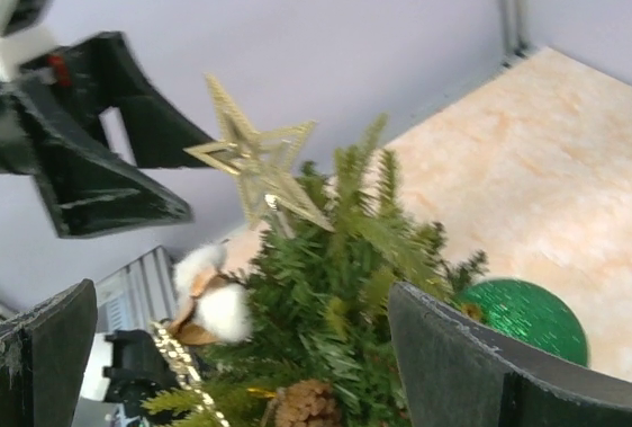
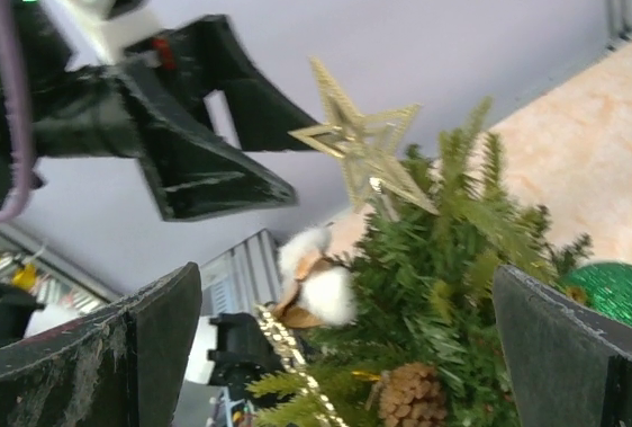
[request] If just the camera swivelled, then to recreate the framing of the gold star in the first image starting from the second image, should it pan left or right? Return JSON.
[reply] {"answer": "right"}
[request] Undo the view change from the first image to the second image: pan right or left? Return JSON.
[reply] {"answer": "right"}
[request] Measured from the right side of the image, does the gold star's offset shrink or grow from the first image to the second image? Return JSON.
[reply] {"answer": "shrink"}
